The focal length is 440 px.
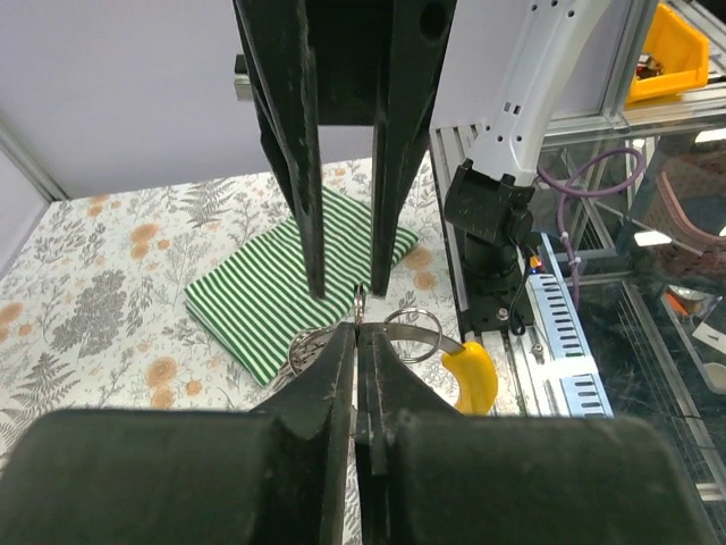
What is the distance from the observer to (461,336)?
52.1cm

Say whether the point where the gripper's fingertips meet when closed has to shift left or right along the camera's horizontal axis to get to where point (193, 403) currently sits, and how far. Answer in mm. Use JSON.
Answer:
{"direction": "left", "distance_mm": 196}

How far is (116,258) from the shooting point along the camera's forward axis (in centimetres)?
69.1

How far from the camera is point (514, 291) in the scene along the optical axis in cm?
52.6

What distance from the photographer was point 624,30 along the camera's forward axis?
24.72 inches

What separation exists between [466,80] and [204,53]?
1.351 ft

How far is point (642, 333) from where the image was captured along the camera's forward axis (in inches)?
18.86

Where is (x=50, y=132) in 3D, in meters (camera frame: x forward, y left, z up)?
(0.761, 0.551, 0.255)

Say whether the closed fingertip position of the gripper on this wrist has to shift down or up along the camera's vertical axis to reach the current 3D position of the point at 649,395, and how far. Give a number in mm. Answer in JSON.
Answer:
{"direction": "down", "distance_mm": 98}

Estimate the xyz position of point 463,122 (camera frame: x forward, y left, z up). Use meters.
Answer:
(0.767, -0.170, 0.273)

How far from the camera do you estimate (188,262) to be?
2.156 ft

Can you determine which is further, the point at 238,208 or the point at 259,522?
the point at 238,208

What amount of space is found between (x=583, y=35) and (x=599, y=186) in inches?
11.66

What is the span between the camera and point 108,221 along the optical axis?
75.3 cm

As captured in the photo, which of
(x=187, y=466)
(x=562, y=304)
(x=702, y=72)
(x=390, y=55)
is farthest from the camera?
(x=702, y=72)

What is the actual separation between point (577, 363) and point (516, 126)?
255 mm

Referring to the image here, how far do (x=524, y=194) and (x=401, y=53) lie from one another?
368mm

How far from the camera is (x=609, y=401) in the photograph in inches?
17.26

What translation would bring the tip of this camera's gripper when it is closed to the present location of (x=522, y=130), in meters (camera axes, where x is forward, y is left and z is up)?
(0.270, -0.154, 0.160)

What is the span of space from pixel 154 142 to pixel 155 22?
209mm

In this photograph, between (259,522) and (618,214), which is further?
(618,214)

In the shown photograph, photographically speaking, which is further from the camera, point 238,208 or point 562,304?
point 238,208

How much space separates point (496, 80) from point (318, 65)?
0.655 m

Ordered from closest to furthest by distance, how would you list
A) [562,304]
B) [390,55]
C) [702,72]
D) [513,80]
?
[390,55]
[513,80]
[562,304]
[702,72]

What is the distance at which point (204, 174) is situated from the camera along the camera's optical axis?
832 mm

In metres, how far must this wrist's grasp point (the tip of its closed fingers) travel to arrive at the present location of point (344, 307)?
0.402

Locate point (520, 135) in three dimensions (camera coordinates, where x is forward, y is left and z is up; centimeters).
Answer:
(42.4, -14.9, 13.8)
